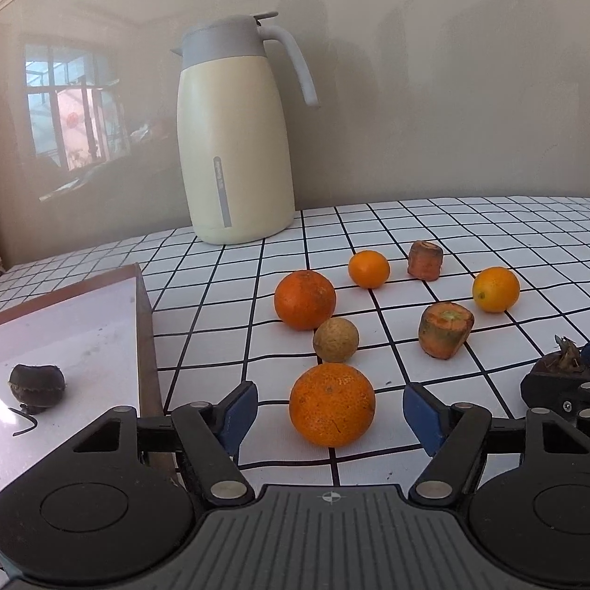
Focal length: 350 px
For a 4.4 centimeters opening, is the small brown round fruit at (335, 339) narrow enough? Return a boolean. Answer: True
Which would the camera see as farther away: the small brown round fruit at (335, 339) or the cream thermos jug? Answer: The cream thermos jug.
